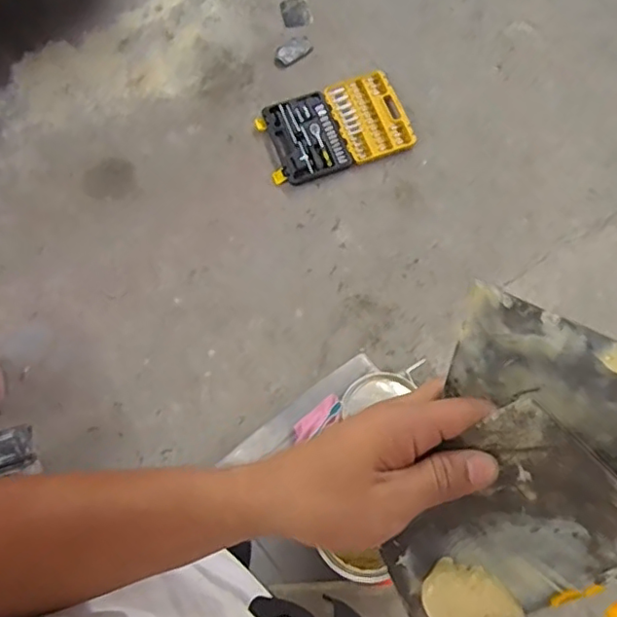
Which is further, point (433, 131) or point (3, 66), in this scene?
point (3, 66)

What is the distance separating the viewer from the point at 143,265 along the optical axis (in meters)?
1.67

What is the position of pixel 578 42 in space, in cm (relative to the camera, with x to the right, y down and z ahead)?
(86.7, -85.4, 188.8)

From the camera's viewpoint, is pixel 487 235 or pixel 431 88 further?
pixel 431 88

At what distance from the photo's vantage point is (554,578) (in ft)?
0.96

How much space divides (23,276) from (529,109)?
1596 millimetres

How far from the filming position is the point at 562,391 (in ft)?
0.99

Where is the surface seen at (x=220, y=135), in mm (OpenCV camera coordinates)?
(-267, -523, 1781)

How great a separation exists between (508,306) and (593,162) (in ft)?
5.54

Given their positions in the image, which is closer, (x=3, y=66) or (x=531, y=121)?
(x=531, y=121)

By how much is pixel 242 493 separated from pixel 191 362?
1.30m

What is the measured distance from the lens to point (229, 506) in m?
0.30

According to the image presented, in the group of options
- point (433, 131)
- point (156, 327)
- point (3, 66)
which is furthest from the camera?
point (3, 66)

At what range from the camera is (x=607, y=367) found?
0.957 feet

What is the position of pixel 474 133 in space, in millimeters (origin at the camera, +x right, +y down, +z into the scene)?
(504, -531, 1789)

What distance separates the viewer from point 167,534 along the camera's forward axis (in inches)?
12.60

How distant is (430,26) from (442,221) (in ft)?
2.32

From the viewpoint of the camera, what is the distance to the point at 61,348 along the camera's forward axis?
5.236ft

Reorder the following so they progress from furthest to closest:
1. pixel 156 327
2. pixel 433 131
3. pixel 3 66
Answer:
pixel 3 66, pixel 433 131, pixel 156 327

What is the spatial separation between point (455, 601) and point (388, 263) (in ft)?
4.54

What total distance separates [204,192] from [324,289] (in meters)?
0.48

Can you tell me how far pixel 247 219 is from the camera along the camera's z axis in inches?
66.25

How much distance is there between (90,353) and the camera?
5.233 ft
